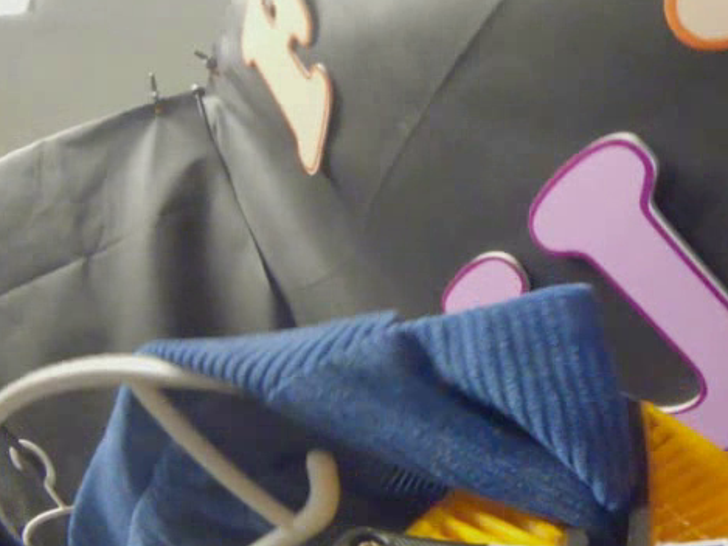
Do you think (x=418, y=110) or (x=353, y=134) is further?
(x=353, y=134)

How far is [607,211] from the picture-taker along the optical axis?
272 mm

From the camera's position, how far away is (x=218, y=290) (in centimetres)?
79.5

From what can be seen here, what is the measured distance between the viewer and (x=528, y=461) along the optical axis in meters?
0.098

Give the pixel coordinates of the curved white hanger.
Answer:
[284, 535]

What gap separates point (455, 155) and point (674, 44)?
0.657 feet

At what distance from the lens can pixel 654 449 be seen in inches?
3.81

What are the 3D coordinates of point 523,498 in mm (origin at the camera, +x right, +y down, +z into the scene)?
(27, 54, 92)

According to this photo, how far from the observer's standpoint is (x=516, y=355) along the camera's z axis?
10.6cm

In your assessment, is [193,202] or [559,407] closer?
[559,407]

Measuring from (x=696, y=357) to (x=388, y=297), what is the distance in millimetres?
338

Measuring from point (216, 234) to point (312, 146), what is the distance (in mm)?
334

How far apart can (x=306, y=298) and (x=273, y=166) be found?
0.216 meters

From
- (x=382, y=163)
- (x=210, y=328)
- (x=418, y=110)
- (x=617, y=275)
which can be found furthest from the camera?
(x=210, y=328)

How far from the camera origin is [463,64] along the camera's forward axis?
13.30 inches

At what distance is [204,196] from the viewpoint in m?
0.877

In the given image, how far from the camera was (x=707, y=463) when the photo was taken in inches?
3.38

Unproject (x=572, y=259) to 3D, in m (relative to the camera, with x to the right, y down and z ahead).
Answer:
(0.140, -0.009, 0.317)
